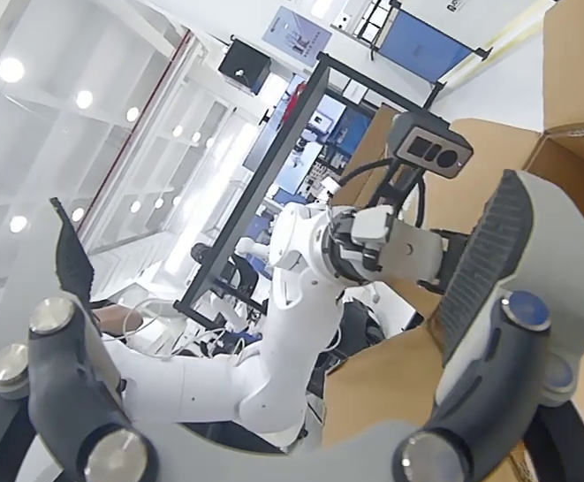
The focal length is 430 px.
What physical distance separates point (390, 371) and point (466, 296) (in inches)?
13.91

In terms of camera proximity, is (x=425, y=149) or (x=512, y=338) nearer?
(x=512, y=338)

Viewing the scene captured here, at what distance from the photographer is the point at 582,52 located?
0.336m

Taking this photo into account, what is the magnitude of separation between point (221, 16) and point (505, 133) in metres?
3.946

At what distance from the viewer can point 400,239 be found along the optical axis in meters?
0.335

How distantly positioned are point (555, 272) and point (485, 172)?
16.90 inches

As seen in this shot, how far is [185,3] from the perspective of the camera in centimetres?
378.5

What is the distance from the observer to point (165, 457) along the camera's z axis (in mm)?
70

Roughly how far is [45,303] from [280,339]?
1.459ft

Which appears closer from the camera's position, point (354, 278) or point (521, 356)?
point (521, 356)

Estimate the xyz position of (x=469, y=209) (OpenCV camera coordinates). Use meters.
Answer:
(0.196, -0.031, 0.477)

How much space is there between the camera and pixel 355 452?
2.73 inches

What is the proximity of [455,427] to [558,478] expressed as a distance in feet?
0.085

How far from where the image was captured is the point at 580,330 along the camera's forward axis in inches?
3.22

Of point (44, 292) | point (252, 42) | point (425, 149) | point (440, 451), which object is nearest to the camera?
point (440, 451)

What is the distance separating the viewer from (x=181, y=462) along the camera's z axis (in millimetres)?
69

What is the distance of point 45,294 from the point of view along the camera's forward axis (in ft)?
0.309

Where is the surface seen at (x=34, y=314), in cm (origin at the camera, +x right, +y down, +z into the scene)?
(-4.9, 1.4, 8.7)

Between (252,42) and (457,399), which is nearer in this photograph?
(457,399)

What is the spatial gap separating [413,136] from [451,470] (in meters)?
0.319

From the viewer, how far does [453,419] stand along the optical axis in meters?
0.072

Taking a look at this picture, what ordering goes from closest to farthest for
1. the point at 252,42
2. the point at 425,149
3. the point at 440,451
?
the point at 440,451, the point at 425,149, the point at 252,42

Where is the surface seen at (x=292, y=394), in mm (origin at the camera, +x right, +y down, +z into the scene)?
(1, 178, 551)
